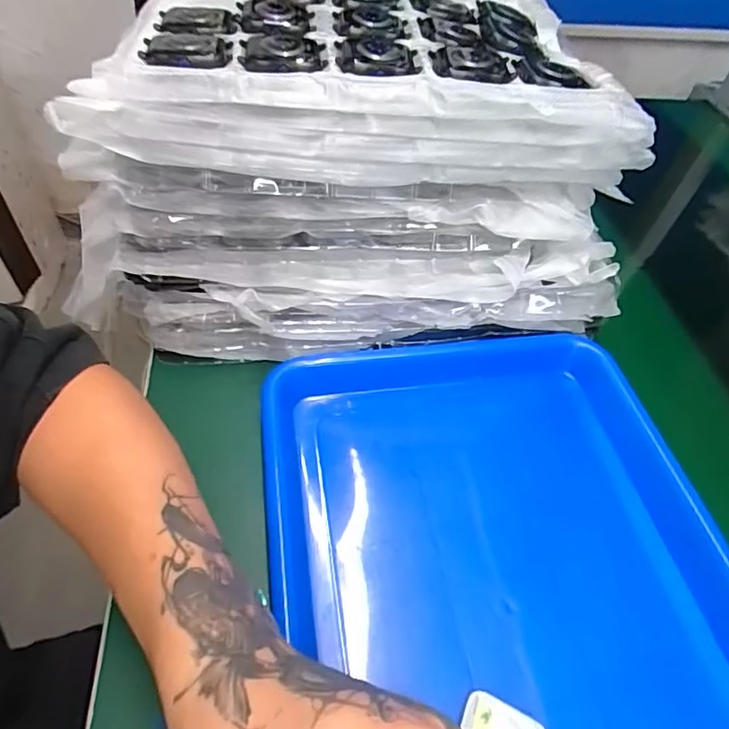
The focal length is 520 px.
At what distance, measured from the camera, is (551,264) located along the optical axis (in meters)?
0.350

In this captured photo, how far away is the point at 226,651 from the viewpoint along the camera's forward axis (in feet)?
0.624

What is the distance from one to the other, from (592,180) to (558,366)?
0.132m

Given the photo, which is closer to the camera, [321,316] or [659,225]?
[321,316]

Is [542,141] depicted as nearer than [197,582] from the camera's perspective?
No

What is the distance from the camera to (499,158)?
302 mm

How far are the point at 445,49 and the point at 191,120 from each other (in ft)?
0.527

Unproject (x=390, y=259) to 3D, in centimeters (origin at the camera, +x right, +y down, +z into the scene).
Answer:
(1.7, -7.2, 34.8)

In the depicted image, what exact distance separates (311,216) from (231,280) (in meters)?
0.066

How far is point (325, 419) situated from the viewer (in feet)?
1.239

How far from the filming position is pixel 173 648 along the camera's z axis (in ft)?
0.629

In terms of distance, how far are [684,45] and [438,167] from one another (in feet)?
4.176

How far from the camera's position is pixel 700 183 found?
782 mm

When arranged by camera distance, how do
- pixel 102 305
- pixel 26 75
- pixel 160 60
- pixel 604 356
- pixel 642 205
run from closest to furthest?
pixel 160 60, pixel 604 356, pixel 102 305, pixel 642 205, pixel 26 75

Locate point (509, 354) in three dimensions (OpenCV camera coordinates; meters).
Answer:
(0.103, -0.008, 0.377)

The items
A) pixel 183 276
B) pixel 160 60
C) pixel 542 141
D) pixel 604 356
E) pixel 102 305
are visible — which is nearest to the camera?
pixel 160 60

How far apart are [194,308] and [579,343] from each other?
0.893 ft

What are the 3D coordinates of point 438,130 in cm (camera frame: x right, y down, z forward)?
(4.2, -13.3, 28.7)

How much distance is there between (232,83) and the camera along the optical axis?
0.888 feet

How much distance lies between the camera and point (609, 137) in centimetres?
29.6

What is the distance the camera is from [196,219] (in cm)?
32.8

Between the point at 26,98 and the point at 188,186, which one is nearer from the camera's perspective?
the point at 188,186

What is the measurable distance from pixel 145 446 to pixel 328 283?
0.153 metres
